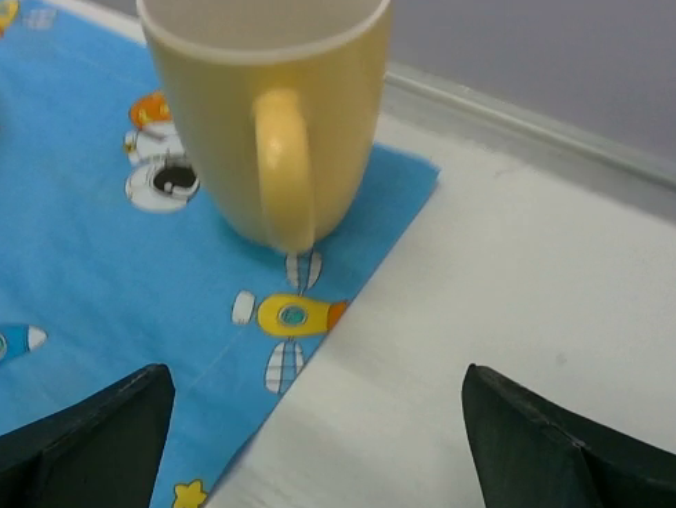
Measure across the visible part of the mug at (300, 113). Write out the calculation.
Physical size: about 7.0 cm
Edge pixels: (171, 113), (378, 113)
Size in the image = 378 - 171 = 207 px
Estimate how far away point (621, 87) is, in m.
0.246
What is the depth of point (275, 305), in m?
0.223
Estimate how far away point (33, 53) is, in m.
0.312
